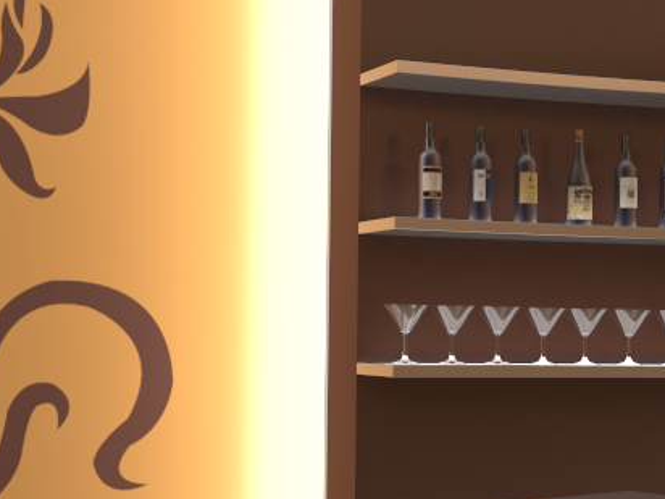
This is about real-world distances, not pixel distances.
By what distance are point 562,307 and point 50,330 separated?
1639 mm

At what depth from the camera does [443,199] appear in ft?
14.5

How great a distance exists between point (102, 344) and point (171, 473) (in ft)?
1.65

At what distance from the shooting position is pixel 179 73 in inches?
192

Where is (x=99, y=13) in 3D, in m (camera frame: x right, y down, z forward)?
(-0.76, -0.77, 4.73)

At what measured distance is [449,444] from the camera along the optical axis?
173 inches

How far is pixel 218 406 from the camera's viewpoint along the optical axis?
192 inches

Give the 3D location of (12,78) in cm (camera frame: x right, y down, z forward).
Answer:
(-101, -54, 456)

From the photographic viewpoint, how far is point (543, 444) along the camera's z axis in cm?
451

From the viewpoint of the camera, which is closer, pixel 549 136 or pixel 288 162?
pixel 549 136

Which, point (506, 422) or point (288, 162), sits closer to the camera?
point (506, 422)

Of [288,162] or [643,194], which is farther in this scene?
[288,162]

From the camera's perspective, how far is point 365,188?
433 centimetres

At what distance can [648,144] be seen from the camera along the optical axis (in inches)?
184

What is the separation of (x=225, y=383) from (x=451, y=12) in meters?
1.47

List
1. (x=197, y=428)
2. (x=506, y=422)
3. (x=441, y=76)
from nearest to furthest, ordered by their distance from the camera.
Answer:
(x=441, y=76), (x=506, y=422), (x=197, y=428)

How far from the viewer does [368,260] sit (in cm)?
432

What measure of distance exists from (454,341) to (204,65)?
1.32 meters

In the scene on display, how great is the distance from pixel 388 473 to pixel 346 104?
1138mm

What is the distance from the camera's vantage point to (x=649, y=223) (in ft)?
15.3

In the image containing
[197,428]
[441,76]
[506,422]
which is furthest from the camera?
[197,428]

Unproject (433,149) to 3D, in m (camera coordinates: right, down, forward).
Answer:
(0.30, -0.29, 4.25)

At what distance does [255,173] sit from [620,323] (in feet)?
4.51
